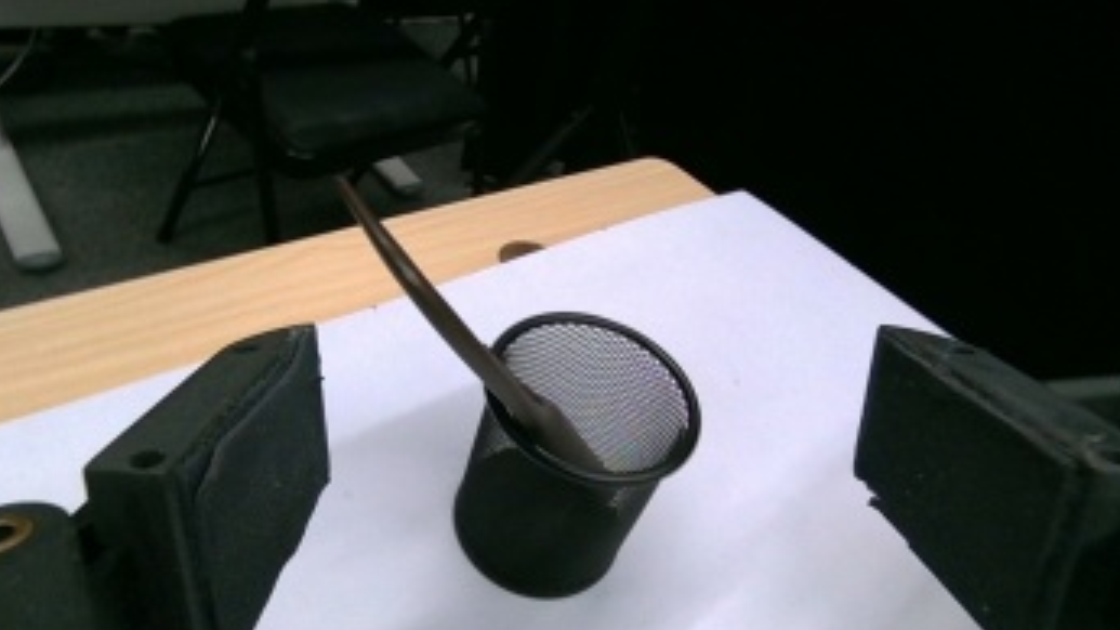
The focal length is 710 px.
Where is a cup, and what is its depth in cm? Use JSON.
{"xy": [560, 495], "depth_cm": 26.7}
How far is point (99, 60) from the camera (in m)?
1.719
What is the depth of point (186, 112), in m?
1.647
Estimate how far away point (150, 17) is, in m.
1.395
